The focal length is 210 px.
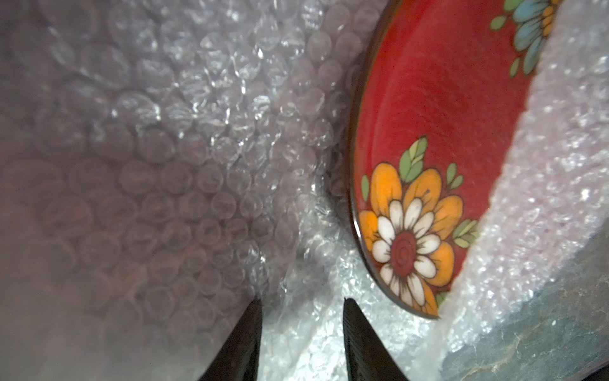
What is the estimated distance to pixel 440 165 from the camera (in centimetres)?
10.2

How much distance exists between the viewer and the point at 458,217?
11.4 cm

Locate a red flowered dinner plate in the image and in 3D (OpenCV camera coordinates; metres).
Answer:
(437, 132), at (0.062, -0.024, 0.097)

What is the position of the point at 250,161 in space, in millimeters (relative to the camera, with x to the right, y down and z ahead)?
(-20, -10, 82)

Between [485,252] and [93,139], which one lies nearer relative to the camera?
[93,139]

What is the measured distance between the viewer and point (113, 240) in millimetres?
73

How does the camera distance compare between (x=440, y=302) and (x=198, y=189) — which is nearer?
(x=198, y=189)

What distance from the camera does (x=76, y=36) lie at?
0.060 meters

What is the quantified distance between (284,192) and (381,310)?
8.5 centimetres

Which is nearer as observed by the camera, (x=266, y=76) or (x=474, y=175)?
(x=266, y=76)

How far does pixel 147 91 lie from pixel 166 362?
96 mm

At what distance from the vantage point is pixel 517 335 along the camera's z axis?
0.166 metres

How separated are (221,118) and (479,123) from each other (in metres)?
0.120

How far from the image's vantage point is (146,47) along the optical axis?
65mm

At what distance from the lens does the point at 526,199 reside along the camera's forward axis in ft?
0.438

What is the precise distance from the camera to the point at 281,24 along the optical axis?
0.245 feet

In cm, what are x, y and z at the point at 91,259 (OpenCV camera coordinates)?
(-7.2, 2.3, 7.2)

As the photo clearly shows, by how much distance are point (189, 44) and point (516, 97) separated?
15.2 centimetres
